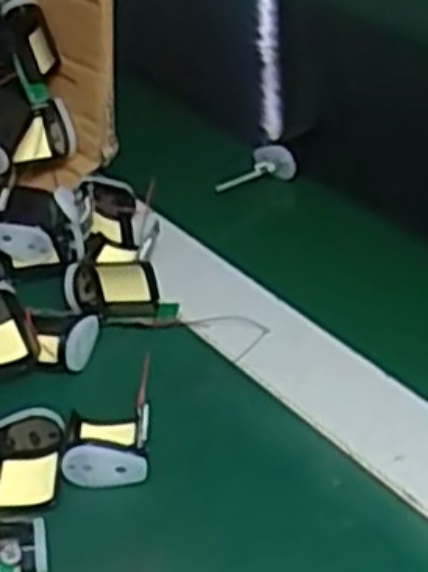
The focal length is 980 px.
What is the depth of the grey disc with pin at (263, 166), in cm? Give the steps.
Opposite edges: (214, 185), (297, 170)
Real size ≈ 5.2 cm
Apparent size = √((297 - 214)² + (185 - 170)²) = 84 px
Distance = focal length · real size / apparent size = 980 · 5.2 / 84 = 60.7 cm
